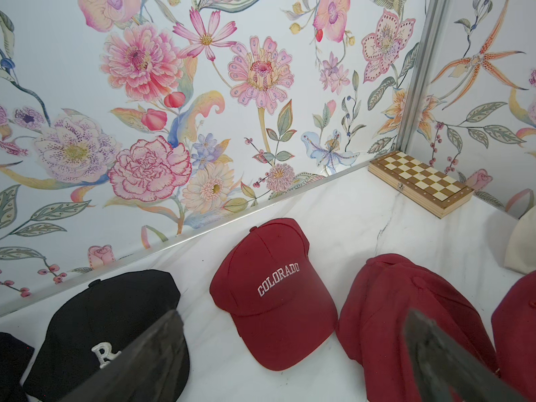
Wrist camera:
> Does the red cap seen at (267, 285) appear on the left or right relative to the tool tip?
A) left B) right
A) left
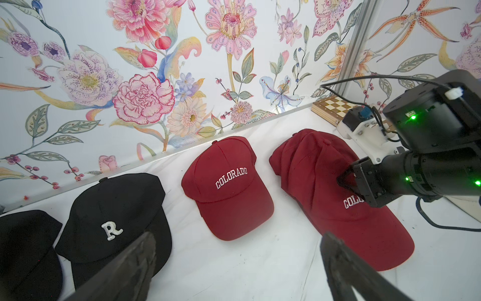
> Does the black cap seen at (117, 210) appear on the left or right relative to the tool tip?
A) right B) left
B) left
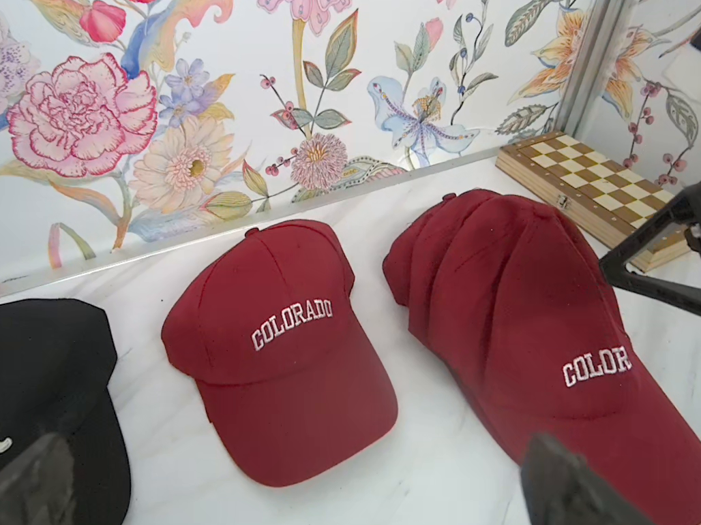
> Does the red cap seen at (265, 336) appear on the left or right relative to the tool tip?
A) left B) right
A) left
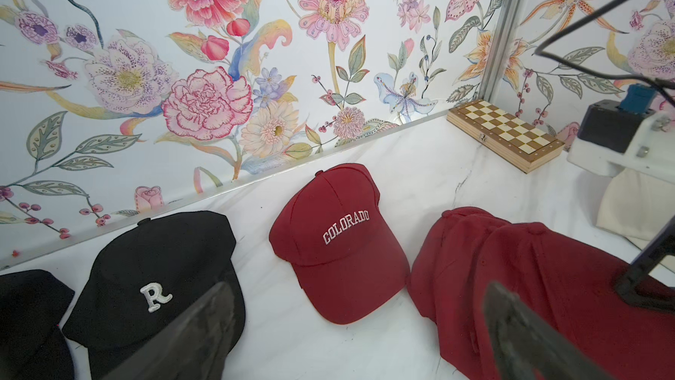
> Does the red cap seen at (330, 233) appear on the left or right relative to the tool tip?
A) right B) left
B) left
